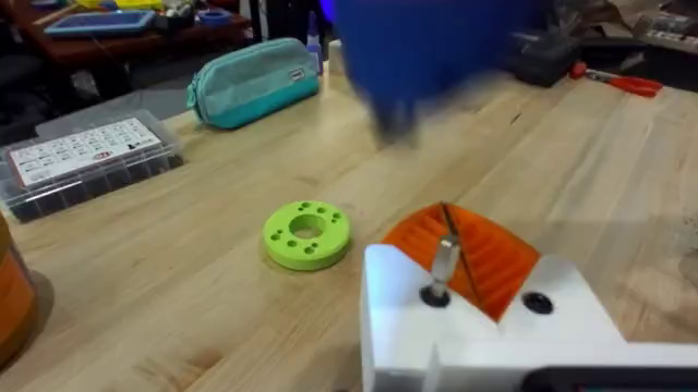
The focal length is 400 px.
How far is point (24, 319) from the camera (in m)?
0.31
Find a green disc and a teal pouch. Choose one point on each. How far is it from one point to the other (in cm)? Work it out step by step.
Green disc: pixel (307, 233), depth ≈ 42.1 cm
Teal pouch: pixel (249, 78), depth ≈ 62.0 cm
Difference in the image plane ≈ 25.0 cm
Depth difference = 62.0 - 42.1 = 19.9 cm
Straight-line distance = sqrt(difference in the image plane^2 + depth difference^2) = sqrt(25.0^2 + 19.9^2) = 32.0 cm
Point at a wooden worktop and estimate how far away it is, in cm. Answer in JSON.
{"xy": [197, 305], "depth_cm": 35.0}
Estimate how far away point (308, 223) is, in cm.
42.5
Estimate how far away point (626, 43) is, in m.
0.85
